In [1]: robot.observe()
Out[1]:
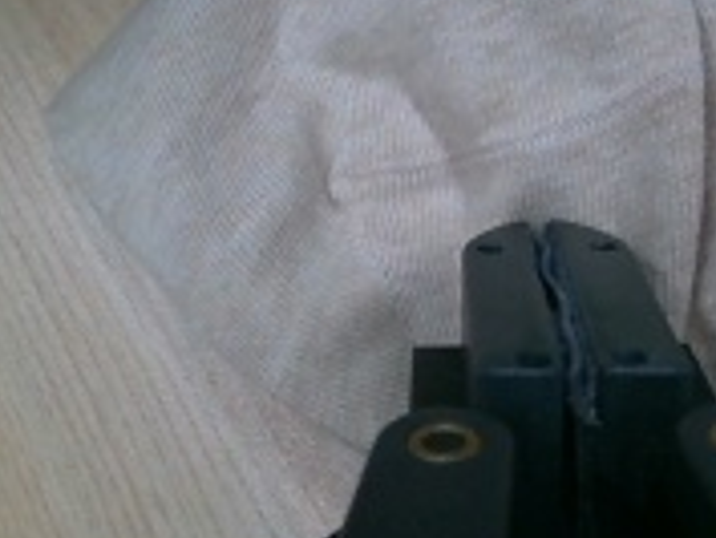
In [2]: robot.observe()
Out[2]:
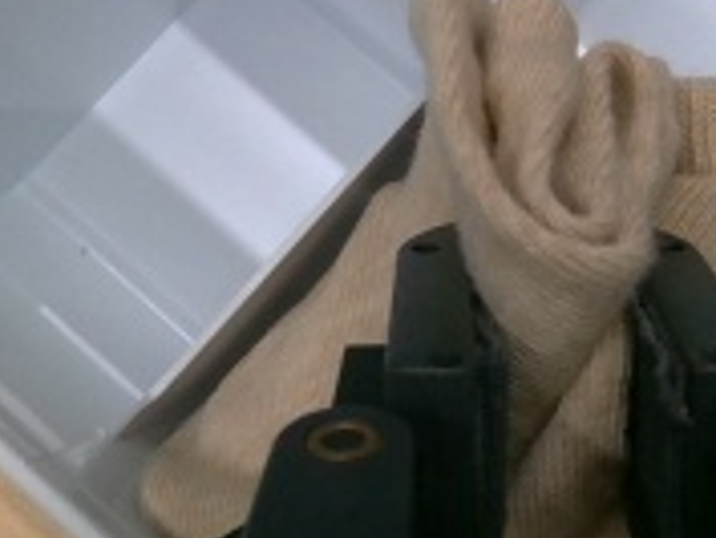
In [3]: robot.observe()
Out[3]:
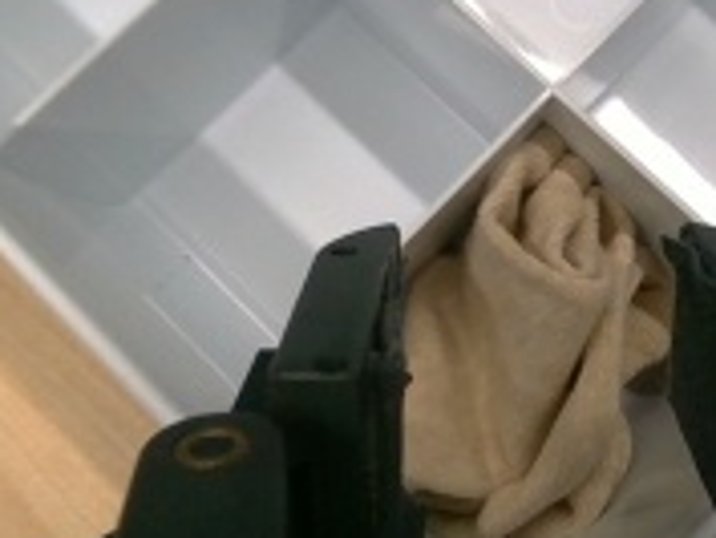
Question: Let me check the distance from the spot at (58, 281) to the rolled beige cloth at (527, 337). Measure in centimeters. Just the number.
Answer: 7.0

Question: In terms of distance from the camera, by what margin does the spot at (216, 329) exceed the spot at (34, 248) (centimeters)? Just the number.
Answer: 6.3

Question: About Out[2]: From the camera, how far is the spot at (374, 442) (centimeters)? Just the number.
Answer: 6.5

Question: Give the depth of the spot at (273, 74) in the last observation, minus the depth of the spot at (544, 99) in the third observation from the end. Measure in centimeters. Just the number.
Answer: 11.3

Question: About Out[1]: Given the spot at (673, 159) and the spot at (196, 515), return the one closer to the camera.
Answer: spot at (673, 159)

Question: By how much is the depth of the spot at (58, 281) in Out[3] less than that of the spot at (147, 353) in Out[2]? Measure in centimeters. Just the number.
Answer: 4.4

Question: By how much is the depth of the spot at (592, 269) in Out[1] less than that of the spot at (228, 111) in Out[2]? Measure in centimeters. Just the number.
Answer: 10.3

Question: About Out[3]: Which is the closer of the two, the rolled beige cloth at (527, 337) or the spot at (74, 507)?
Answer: rolled beige cloth at (527, 337)

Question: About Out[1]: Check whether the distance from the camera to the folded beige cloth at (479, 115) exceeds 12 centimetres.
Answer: no

